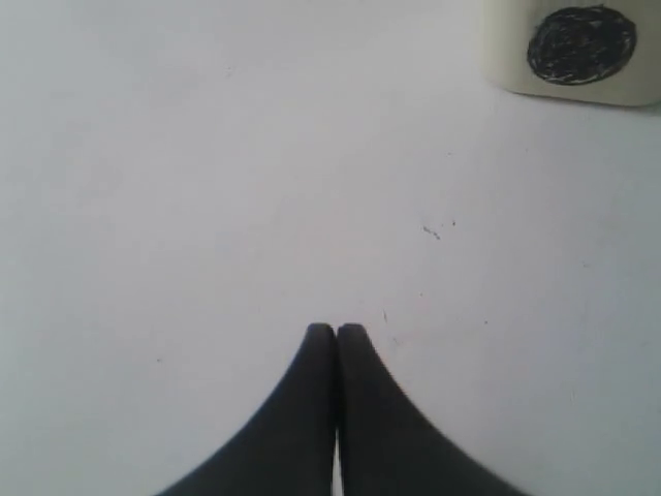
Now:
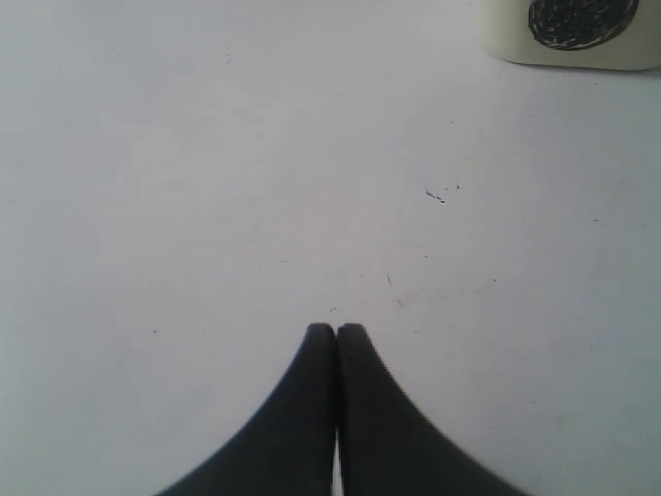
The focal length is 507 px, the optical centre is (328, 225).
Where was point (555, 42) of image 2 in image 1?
[553, 77]
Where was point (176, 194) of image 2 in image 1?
[182, 219]
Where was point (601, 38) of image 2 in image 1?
[598, 76]
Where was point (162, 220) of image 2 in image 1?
[169, 246]
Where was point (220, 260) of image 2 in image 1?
[225, 290]
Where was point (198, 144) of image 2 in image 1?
[204, 166]
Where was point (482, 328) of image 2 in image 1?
[471, 369]
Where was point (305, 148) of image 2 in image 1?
[307, 174]
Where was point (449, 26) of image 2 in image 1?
[451, 48]
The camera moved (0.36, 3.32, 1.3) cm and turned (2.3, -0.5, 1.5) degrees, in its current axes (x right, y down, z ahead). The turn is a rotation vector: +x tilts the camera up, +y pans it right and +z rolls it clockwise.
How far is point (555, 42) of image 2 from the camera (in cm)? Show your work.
Same point in image 1: (553, 77)
Lens distortion: small
Corrected for the turn = (553, 77) rotated by (-2.3, 0.5, -1.5) degrees = (552, 92)
Disparity in y = 92 - 42 = 50 px
Pixels from centre = 92 - 225 = -133 px
Depth = (focal length * move down - pixels from centre * move ahead) / disparity = (507 * 3.32 - (-133) * 1.3) / 50 = (1683.24 - (-172.9)) / 50 = 1856.14 / 50 = 37.1 cm
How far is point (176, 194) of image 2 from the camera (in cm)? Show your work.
Same point in image 1: (182, 219)
Lens distortion: small
Corrected for the turn = (182, 219) rotated by (-2.3, 0.5, -1.5) degrees = (187, 243)
Disparity in y = 243 - 194 = 49 px
Pixels from centre = 243 - 225 = 18 px
Depth = (focal length * move down - pixels from centre * move ahead) / disparity = (507 * 3.32 - 18 * 1.3) / 49 = (1683.24 - 23.4) / 49 = 1659.84 / 49 = 33.9 cm
